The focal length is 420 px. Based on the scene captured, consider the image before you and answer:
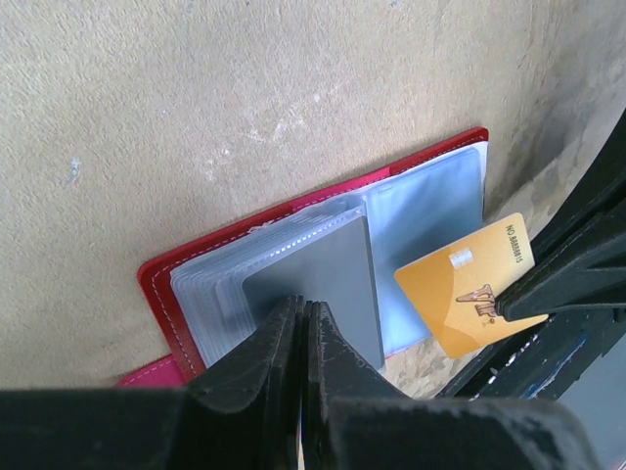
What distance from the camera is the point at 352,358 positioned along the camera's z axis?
0.091m

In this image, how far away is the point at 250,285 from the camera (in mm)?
140

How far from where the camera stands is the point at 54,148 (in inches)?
4.52

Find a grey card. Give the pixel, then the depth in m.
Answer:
(327, 264), 0.156 m

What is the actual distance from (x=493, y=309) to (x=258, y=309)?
11.0 centimetres

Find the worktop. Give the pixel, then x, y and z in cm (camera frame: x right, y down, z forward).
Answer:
(151, 117), at (-4.7, -3.4, 12.4)

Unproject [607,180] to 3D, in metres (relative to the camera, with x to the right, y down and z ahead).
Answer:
(0.116, -0.021, 0.161)

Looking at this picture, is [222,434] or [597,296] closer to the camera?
[222,434]

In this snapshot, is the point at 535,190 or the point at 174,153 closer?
the point at 174,153

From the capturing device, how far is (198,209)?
0.142 metres

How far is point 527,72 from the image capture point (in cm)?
19.6

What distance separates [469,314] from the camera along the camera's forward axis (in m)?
0.189

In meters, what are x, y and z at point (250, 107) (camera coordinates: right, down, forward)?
(-0.020, -0.041, 0.137)

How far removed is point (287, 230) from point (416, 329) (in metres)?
0.102

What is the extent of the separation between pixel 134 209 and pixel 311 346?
2.84 inches

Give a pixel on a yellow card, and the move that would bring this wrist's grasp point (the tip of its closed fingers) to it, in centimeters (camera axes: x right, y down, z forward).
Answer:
[464, 284], offset (6.8, -0.4, 3.1)

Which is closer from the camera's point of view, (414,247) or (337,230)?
(337,230)

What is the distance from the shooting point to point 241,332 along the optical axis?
146 mm

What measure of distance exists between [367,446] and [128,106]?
117 mm

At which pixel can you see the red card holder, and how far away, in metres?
[162, 284], 0.140 metres

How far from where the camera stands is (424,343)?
24.3cm
